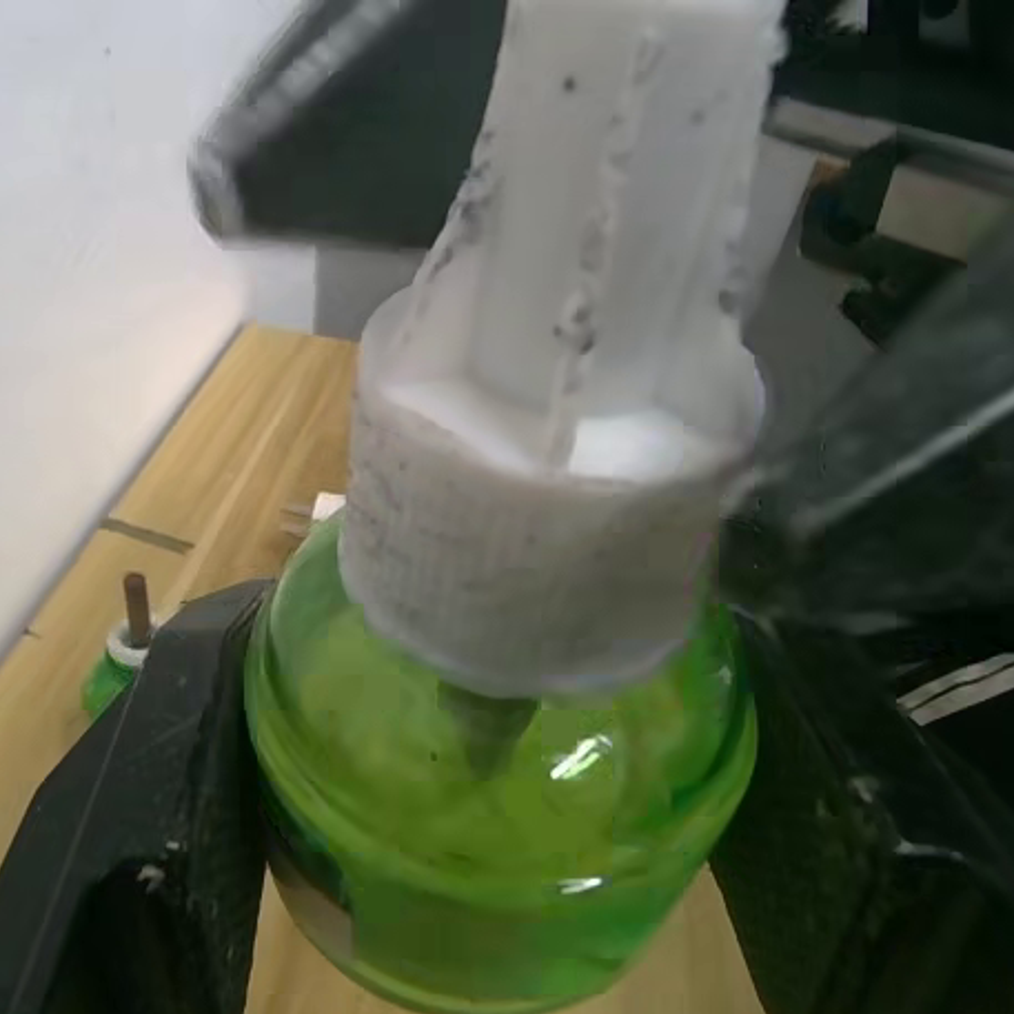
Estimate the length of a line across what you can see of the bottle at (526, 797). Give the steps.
True size: about 3.6 cm
Endpoints: (249, 731), (715, 843)
Size in pixels = sqrt((715 - 249)^2 + (843 - 731)^2) = 479 px
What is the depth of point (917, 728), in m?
0.064
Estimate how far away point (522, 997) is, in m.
0.076
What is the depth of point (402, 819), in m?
0.061
